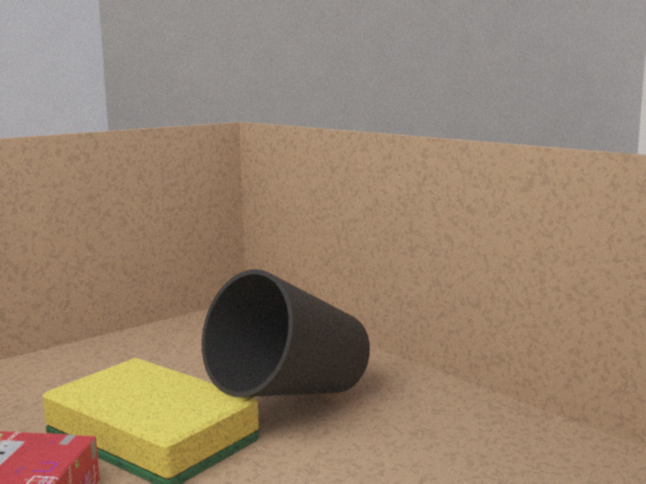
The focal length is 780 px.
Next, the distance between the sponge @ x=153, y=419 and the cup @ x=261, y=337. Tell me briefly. Approximately 10.4 centimetres.
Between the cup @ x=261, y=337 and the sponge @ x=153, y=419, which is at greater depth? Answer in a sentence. The cup is further.
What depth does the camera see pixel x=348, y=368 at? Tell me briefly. Estimated at 48.9 centimetres.
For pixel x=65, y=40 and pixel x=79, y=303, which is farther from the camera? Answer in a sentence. The more distant is pixel x=65, y=40.
